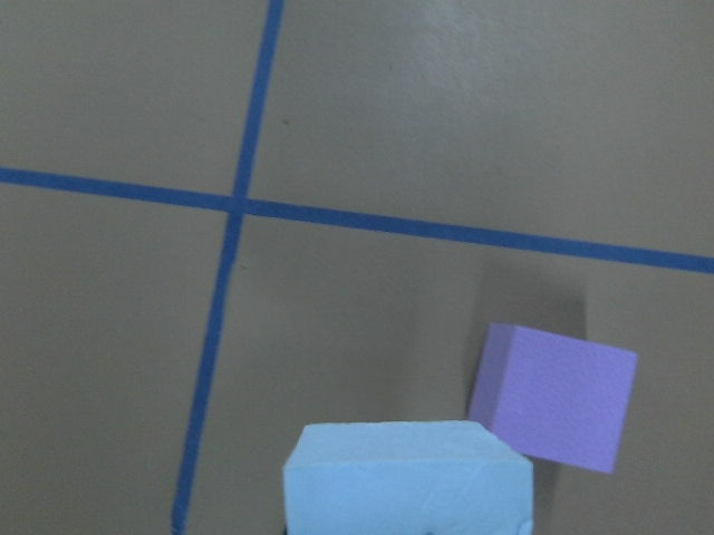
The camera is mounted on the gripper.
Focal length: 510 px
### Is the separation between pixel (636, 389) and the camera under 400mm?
yep

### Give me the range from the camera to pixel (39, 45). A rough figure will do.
342mm

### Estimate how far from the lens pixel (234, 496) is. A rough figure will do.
315mm

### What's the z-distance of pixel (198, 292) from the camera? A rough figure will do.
325mm

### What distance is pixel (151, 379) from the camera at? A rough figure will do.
322mm

